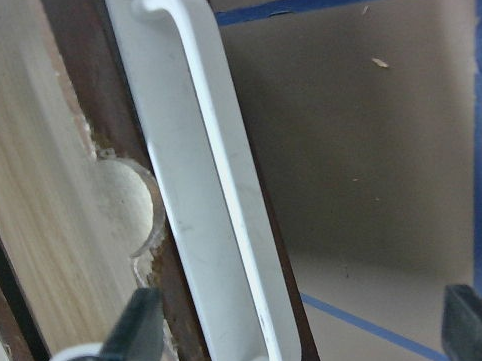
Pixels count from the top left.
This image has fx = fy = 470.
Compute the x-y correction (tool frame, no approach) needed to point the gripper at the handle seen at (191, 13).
left by 3.8 centimetres, up by 9.3 centimetres

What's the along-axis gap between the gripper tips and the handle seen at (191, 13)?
1.9 centimetres

